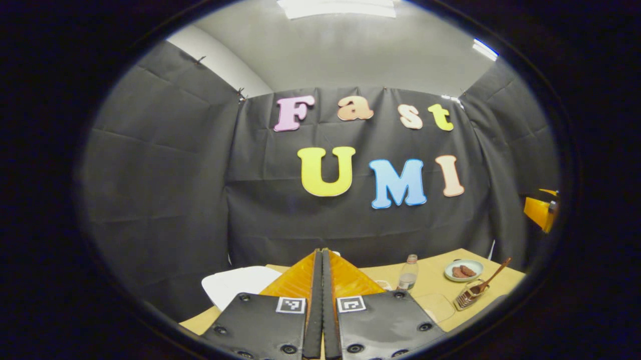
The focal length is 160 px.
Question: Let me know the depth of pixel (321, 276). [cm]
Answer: It's 8.7 centimetres away.

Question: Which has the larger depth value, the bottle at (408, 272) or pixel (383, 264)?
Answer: Looks like pixel (383, 264).

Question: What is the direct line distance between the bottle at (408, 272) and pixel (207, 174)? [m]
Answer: roughly 1.195 metres

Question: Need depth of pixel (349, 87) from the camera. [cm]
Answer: It's 109.1 centimetres away.

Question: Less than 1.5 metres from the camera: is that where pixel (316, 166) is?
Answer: Yes.

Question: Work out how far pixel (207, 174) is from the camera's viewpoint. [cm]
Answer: 86.4 centimetres or so.

